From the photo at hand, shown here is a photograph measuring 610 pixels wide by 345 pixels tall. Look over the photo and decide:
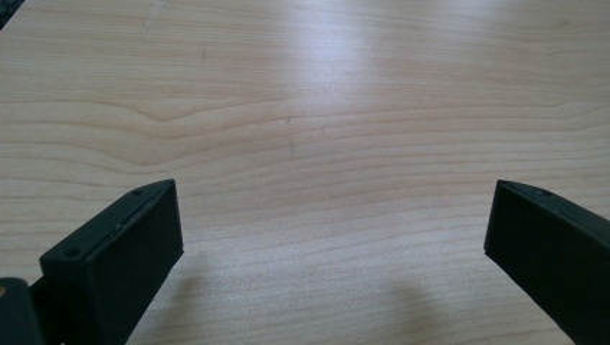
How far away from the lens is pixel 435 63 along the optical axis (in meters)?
0.189

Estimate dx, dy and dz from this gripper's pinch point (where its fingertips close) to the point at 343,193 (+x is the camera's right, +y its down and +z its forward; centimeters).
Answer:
(0.6, 0.1, 1.6)

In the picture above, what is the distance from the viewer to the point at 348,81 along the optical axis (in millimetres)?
171

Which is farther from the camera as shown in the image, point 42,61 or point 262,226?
point 42,61

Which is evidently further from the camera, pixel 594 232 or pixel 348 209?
pixel 348 209

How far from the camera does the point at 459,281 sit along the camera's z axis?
0.113 metres

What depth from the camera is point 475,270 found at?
11.6 cm

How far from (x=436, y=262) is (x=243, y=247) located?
0.234 ft

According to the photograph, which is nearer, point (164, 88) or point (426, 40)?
point (164, 88)

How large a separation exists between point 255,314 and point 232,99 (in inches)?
3.91

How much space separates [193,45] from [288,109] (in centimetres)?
7.2

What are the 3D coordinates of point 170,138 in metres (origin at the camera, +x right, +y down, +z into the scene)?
(-0.059, -0.015, 0.136)

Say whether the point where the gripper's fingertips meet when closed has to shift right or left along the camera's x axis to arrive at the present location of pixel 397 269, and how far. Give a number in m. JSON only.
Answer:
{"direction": "right", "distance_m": 0.024}

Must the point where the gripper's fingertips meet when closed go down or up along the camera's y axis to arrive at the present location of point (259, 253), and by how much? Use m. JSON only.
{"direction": "down", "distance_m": 0.021}

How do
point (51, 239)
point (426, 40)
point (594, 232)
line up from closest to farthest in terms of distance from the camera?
point (594, 232)
point (51, 239)
point (426, 40)

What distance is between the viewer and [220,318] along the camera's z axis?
0.321 feet

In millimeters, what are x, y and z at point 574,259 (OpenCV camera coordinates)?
(57, 18, 65)

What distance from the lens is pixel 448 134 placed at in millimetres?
156

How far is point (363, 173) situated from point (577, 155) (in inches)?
4.52

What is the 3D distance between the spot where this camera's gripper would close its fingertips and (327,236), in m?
0.017

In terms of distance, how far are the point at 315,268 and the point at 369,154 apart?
0.193 feet

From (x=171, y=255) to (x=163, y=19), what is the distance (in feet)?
0.533

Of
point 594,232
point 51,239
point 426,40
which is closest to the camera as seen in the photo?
point 594,232

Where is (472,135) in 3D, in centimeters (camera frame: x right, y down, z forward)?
(8.4, -1.9, 15.7)

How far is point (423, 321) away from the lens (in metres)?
0.103

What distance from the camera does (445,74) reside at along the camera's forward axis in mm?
184

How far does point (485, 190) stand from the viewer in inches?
5.42
